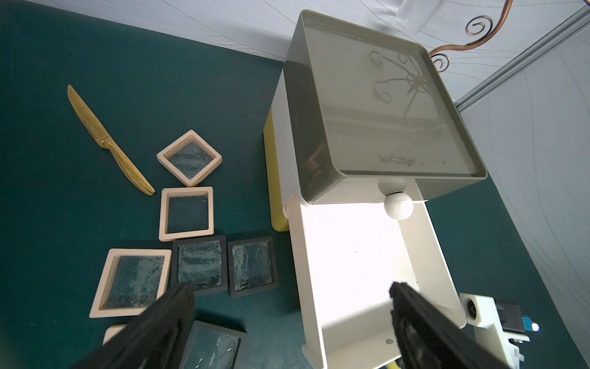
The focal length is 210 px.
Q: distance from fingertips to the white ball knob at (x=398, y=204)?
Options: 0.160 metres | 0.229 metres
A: 0.160 metres
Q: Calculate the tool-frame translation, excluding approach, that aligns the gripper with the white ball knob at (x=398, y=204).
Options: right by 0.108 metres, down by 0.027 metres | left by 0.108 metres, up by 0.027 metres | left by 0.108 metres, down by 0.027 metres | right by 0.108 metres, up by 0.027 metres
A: right by 0.108 metres, down by 0.027 metres
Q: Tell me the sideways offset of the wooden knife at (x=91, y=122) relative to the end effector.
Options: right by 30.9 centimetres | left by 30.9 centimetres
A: left by 30.9 centimetres
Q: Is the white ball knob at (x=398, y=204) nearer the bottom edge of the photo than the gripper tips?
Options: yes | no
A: no
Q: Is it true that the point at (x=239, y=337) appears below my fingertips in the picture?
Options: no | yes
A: yes
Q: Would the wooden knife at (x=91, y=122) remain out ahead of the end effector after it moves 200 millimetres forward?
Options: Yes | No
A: Yes
